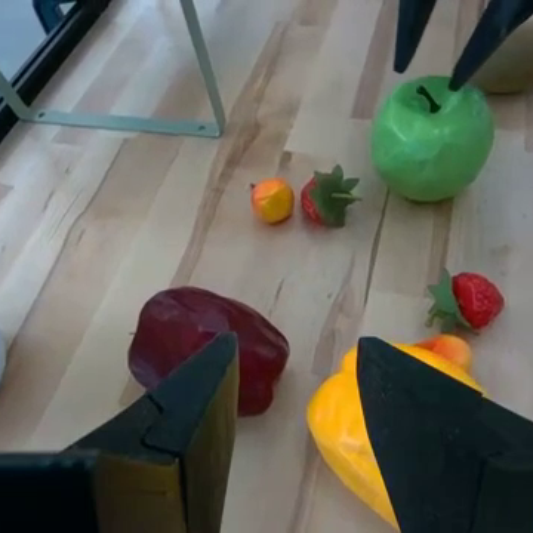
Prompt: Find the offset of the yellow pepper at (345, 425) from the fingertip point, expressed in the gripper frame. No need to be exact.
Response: 3 centimetres to the right; 7 centimetres down; 7 centimetres forward

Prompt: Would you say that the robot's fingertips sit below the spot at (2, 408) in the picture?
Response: no

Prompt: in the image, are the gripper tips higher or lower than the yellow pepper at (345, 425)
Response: higher

